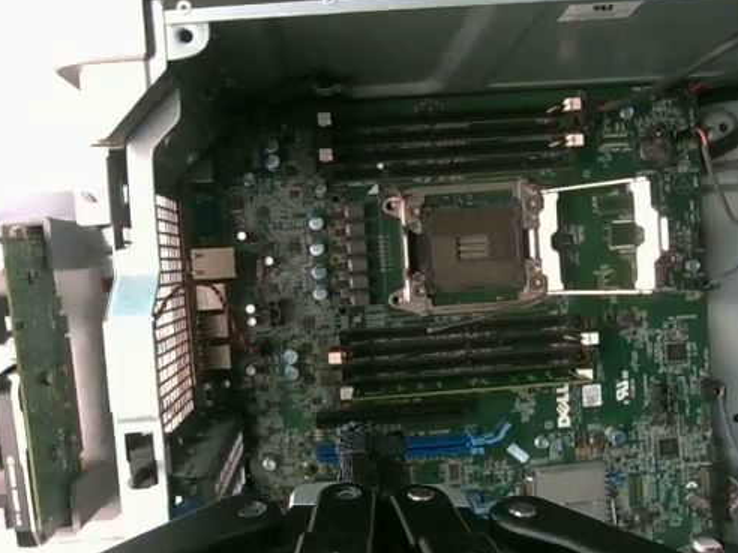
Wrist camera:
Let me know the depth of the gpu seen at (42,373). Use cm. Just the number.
29.7
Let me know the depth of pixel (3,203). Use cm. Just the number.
35.1
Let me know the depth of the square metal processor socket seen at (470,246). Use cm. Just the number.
35.5
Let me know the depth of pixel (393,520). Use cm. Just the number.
11.0
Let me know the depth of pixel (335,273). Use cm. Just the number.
35.2
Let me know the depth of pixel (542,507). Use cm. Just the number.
10.6
